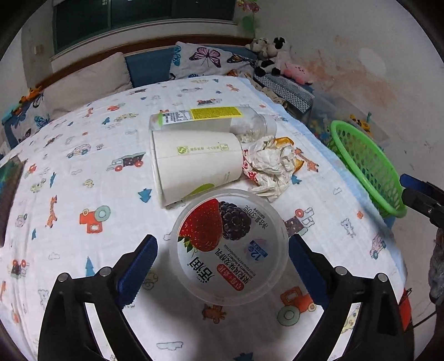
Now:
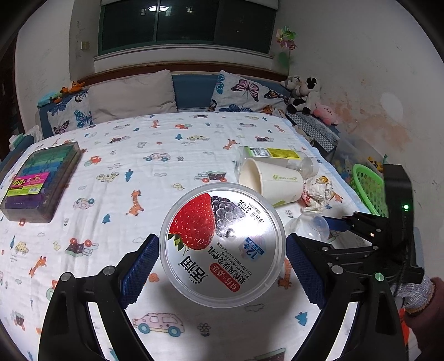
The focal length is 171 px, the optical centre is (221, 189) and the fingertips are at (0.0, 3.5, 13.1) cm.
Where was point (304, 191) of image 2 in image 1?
[245, 164]
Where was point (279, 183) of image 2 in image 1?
[192, 158]
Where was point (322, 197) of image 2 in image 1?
[277, 169]
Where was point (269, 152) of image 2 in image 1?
[191, 114]
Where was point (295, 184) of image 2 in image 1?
[226, 154]
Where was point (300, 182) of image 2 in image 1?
[236, 150]
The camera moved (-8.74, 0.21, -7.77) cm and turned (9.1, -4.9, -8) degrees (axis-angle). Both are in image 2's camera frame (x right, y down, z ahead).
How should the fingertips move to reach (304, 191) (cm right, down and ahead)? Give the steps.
Same point in image 1: (245, 164)
Lens distortion: too large to triangulate
Depth by eye ≈ 23.8 cm
Right of the camera ≈ 12.6 cm
Down from the camera ≈ 0.4 cm
Offset = (right, down, depth) − fingertips = (12.6, 0.4, 23.8) − (0.0, 3.5, 13.1) = (12.6, -3.1, 10.7) cm
Between the fingers? no
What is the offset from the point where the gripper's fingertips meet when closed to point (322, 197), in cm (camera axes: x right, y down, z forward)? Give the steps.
Same point in image 1: (277, 169)
Lens distortion: too large to triangulate
Depth by eye ≈ 22.4 cm
Right of the camera ≈ 15.1 cm
Down from the camera ≈ 1.2 cm
Offset = (right, down, depth) − fingertips = (15.1, 1.2, 22.4) − (0.0, 3.5, 13.1) = (15.1, -2.3, 9.3) cm
Between the fingers? no
